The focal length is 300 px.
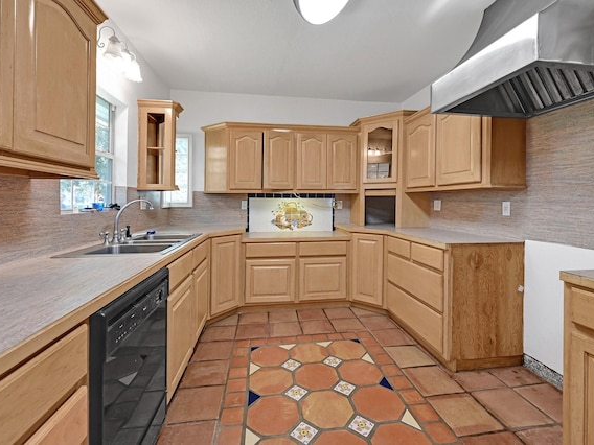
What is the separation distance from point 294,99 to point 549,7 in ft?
9.50

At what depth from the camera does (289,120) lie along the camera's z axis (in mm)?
3802

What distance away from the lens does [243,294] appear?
311cm

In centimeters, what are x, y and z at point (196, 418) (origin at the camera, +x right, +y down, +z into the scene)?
(-55, 106, 163)

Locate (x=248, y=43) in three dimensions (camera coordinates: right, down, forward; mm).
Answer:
(-409, -1522, 2544)

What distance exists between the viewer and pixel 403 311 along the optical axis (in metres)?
2.69

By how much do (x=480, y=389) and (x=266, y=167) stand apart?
108 inches

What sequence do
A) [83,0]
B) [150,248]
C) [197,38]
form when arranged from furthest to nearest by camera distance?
[197,38] > [150,248] > [83,0]

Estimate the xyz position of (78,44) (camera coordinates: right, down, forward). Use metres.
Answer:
(-0.94, -0.77, 1.31)

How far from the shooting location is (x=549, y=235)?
193 centimetres

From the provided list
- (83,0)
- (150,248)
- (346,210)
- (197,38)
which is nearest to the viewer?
(83,0)

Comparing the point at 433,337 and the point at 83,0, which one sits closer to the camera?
the point at 83,0

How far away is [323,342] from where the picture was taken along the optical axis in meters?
2.50

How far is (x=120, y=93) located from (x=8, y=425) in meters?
2.48

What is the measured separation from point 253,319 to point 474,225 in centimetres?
227

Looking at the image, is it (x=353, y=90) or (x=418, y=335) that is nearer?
(x=418, y=335)

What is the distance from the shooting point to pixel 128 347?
3.62ft

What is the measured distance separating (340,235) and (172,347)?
211 centimetres

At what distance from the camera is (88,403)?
2.93 ft

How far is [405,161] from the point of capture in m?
3.21

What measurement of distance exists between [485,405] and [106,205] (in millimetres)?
2899

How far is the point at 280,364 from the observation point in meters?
2.17
